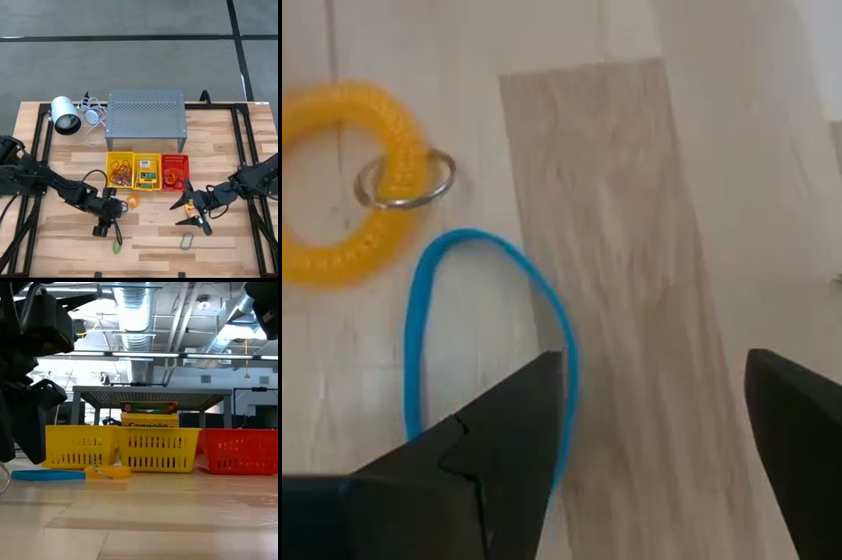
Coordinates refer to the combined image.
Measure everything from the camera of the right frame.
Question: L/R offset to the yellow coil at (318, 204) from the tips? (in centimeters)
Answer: left: 8.5 cm

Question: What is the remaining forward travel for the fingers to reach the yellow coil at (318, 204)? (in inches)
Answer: 1.2 in

